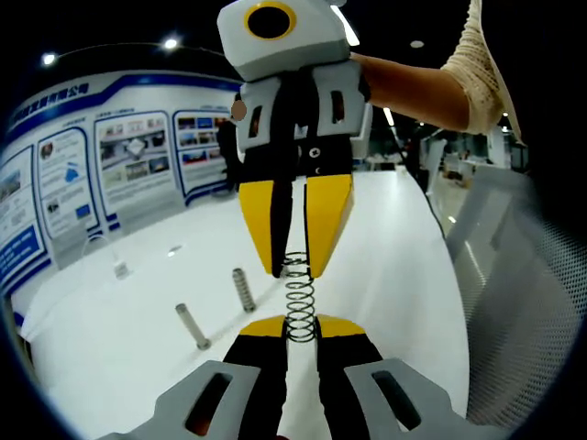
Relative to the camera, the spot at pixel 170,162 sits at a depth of 1756 mm.
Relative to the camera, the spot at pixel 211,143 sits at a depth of 2187 mm.
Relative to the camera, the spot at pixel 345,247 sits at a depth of 340 mm.
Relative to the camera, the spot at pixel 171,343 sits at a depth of 161 mm.
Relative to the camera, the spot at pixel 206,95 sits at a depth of 1967 mm.
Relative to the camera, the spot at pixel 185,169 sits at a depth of 1939 mm.
